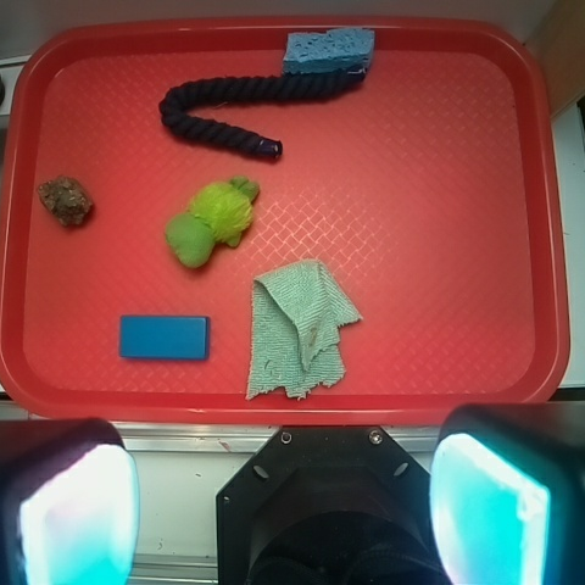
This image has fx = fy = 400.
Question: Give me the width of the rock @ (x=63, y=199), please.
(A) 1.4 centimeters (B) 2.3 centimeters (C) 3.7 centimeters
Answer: C

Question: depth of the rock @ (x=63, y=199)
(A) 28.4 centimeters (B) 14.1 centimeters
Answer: A

